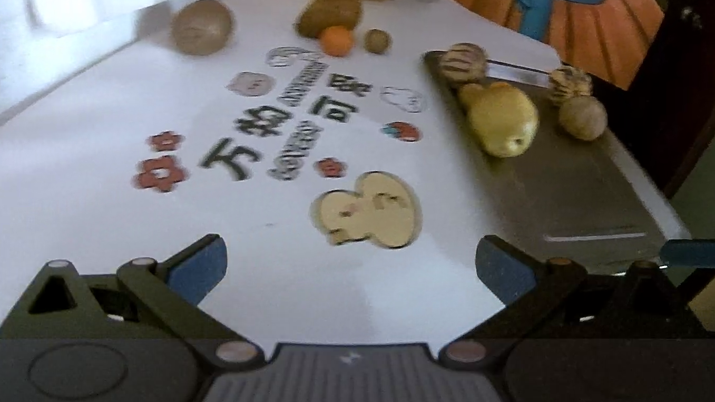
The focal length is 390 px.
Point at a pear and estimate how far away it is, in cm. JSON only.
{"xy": [504, 119], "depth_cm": 27.6}
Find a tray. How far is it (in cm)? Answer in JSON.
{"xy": [568, 199], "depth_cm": 27.7}
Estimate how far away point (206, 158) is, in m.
0.232
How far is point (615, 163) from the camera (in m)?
0.332
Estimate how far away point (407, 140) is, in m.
0.298
